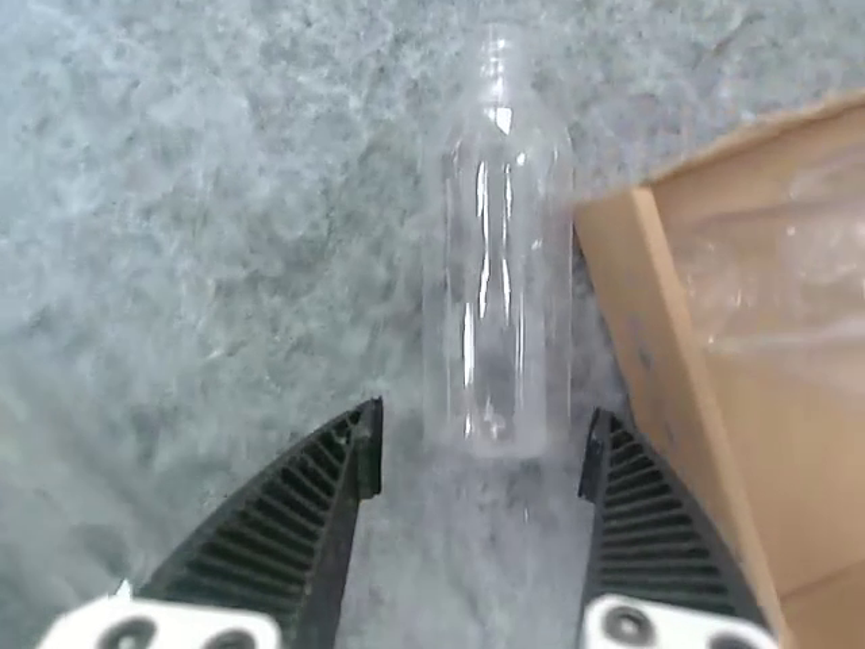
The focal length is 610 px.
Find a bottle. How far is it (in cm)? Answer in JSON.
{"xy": [496, 246], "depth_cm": 20.2}
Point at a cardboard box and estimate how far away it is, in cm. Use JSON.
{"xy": [764, 442], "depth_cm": 21.3}
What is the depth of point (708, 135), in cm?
21.0
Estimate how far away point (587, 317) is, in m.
0.21
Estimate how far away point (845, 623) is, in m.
0.19
